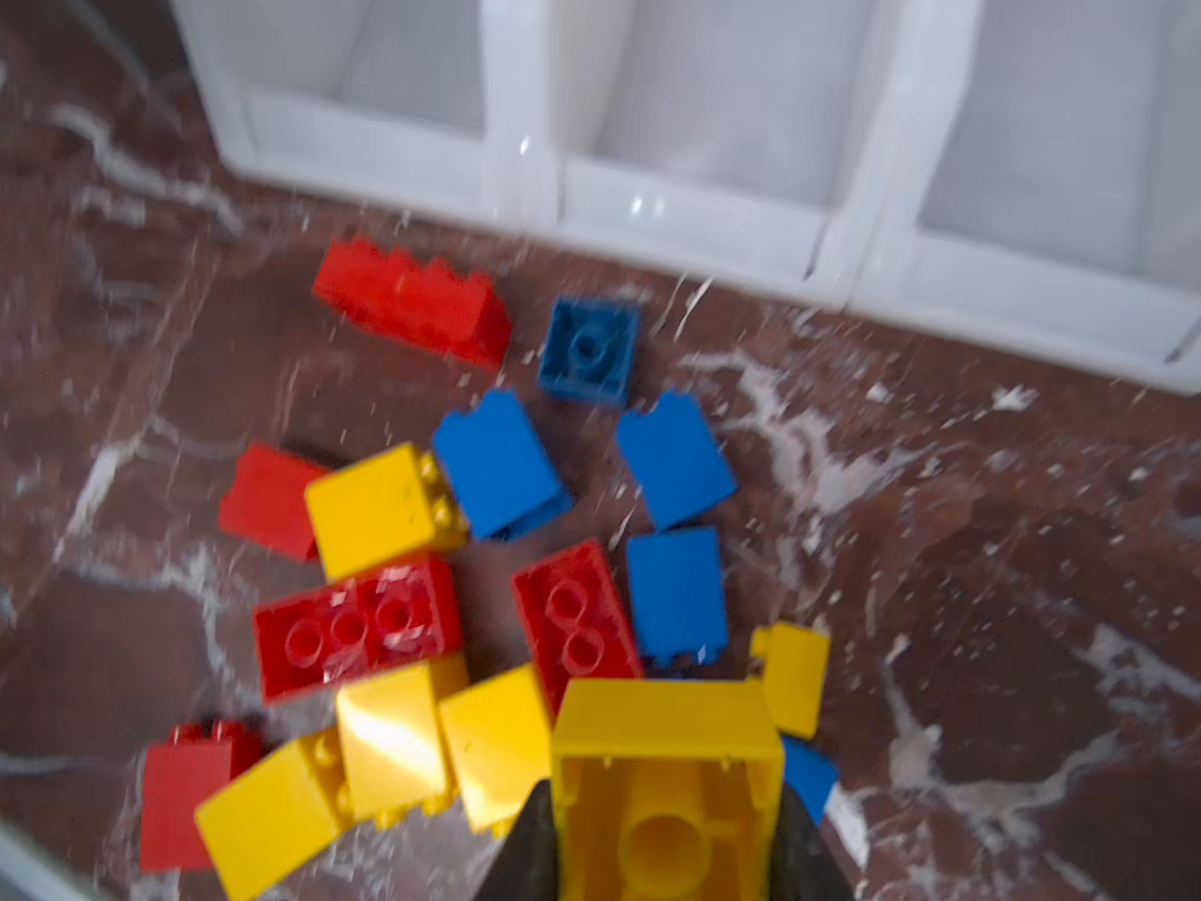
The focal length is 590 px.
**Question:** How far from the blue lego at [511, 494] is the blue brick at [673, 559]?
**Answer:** 60 millimetres

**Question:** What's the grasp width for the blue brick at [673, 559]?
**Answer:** 32 millimetres

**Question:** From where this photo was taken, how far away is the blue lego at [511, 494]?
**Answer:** 199 millimetres

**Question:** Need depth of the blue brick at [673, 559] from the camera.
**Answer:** 208 millimetres

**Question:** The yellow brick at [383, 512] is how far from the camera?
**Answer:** 201 millimetres

